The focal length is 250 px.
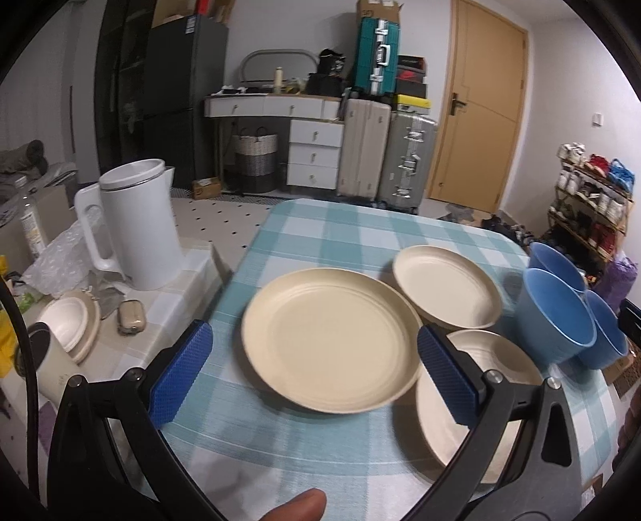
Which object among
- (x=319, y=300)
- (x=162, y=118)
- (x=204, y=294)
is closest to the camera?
(x=319, y=300)

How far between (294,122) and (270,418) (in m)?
2.051

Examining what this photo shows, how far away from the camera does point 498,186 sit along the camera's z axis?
2471mm

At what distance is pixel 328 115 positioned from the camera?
5.900 ft

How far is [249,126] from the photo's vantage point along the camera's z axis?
225.4 cm

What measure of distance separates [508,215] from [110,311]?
3780 millimetres

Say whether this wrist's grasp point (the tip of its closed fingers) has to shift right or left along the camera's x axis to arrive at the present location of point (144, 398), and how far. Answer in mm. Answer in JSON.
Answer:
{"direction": "left", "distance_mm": 56}

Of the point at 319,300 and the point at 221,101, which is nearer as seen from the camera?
the point at 319,300

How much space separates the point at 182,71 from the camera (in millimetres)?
1452

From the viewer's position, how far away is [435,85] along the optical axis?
2.020 metres

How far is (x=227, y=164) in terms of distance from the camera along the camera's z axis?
2.518 metres

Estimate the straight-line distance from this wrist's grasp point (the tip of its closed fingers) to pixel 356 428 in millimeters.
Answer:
186

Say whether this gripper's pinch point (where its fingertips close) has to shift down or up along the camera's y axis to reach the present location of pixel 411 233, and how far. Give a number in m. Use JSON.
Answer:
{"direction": "up", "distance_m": 0.082}

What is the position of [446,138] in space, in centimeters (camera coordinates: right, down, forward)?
(153.3, -130.0, 232.5)

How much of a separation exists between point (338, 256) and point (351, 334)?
203 millimetres

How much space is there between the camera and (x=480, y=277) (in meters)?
0.442

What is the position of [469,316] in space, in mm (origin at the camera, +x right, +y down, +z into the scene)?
(282, 117, 369)

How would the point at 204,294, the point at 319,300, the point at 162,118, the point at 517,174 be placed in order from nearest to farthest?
the point at 319,300 → the point at 204,294 → the point at 162,118 → the point at 517,174

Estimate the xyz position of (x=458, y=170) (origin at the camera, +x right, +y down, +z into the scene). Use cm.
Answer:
(175.1, -97.8, 248.7)

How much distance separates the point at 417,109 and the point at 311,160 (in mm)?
1087

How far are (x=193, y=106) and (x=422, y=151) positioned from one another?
1.999 metres

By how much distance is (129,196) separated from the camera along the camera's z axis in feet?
1.203

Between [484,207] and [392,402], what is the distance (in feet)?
10.942

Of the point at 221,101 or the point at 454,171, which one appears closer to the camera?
the point at 221,101

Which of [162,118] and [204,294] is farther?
[162,118]

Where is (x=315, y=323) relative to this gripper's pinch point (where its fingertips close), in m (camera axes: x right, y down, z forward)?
(0.002, 0.067, 0.208)

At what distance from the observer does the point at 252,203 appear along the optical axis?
6.765ft
